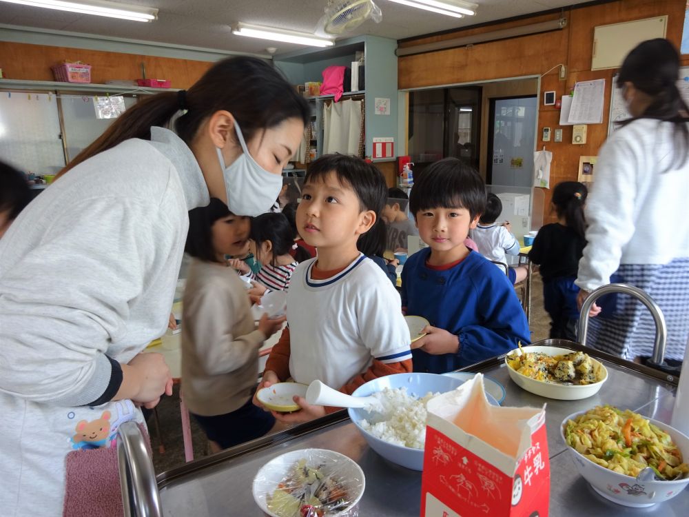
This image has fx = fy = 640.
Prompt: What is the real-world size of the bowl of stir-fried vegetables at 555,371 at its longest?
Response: 20 centimetres

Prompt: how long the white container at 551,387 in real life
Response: 19 centimetres

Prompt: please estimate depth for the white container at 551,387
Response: 123 centimetres

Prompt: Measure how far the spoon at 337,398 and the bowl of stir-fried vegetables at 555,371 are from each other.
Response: 47 centimetres

